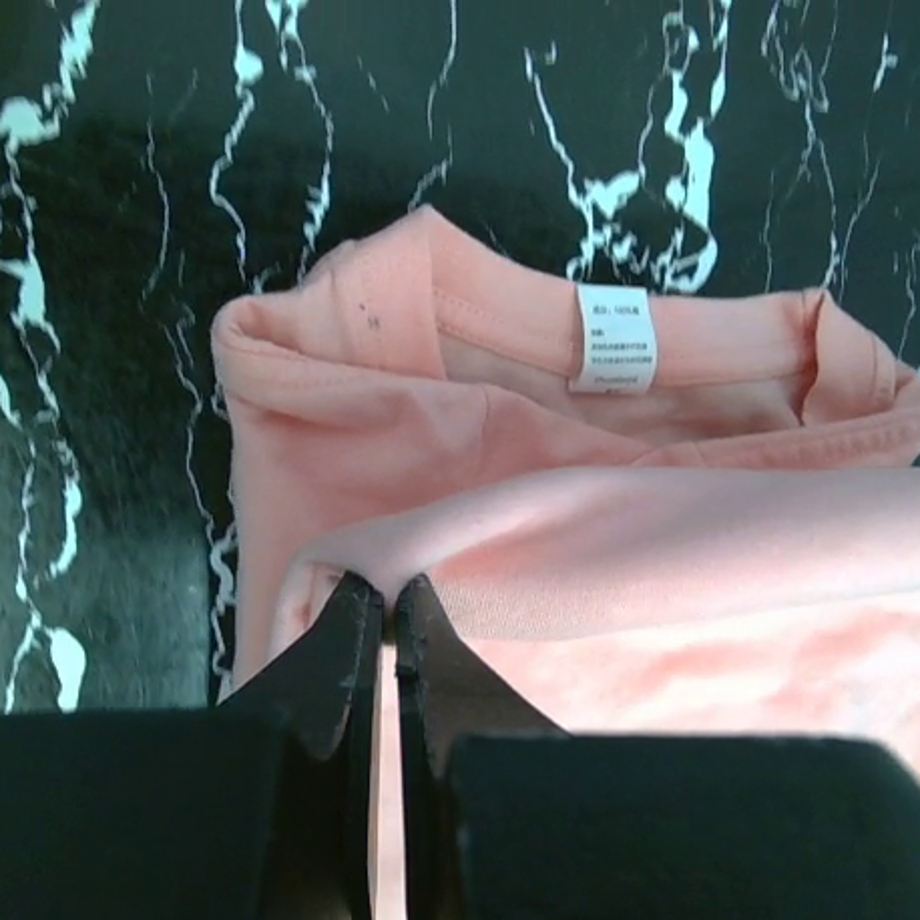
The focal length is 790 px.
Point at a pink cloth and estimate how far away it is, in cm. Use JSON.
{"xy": [643, 557], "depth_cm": 16.2}
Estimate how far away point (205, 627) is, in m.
0.225
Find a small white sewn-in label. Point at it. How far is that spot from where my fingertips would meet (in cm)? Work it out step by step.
Where the fingertips would meet: at (392, 591), depth: about 14.9 cm
Small white sewn-in label: at (621, 346), depth: about 22.5 cm
Ahead = object depth - fingertip depth = 22.5 - 14.9 = 7.6 cm
Right of the fingertips: about 6.5 cm
Down from the fingertips: about -6.0 cm
Straight-line distance = sqrt(ahead^2 + right^2 + down^2) = sqrt(7.6^2 + 6.5^2 + (-6.0)^2) = 11.7 cm
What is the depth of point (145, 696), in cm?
22.3
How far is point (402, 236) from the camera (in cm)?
20.0
